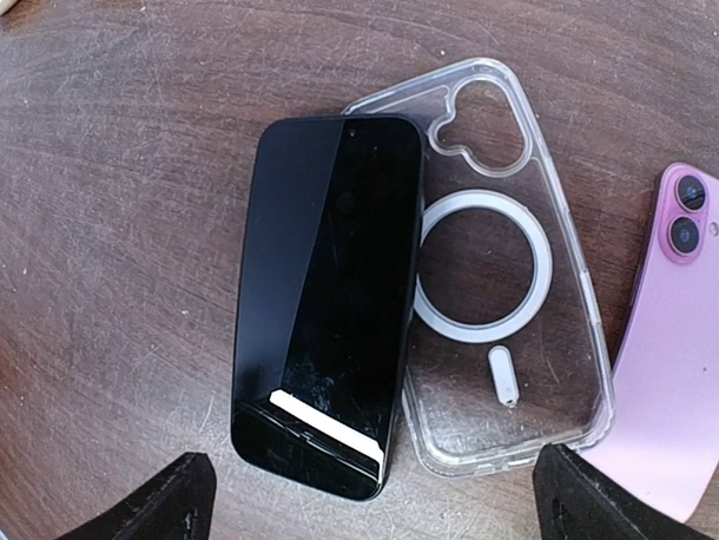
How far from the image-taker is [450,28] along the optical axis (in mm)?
154

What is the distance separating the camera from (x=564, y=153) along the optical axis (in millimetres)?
140

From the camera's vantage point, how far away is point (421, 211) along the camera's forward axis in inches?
5.27

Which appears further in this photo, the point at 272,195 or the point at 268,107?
the point at 268,107

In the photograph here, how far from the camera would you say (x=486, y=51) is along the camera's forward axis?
0.491ft

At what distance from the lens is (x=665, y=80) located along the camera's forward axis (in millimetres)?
129

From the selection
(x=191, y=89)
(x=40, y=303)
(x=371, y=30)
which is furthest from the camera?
(x=40, y=303)

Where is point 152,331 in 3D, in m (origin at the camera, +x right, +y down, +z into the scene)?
(-0.103, 0.031, 0.180)

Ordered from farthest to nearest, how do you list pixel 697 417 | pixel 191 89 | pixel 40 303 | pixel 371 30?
pixel 40 303, pixel 191 89, pixel 371 30, pixel 697 417

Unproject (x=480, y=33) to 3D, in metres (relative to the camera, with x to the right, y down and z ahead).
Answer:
(0.053, -0.105, 0.151)

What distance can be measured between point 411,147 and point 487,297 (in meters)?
0.061

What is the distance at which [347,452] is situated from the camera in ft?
0.455

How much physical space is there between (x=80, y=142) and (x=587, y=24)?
0.970ft

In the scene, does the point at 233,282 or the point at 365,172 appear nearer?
the point at 365,172

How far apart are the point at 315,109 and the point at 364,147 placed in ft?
0.145

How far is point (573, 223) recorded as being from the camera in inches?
5.37

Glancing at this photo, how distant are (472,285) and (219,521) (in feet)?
0.543

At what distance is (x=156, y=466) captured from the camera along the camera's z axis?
0.176m

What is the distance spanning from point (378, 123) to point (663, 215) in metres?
0.115

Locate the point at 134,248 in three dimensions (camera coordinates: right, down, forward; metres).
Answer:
(-0.117, -0.011, 0.186)

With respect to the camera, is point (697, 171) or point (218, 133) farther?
point (218, 133)

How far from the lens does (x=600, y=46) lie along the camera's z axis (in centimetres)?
13.7

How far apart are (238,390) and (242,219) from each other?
0.241ft
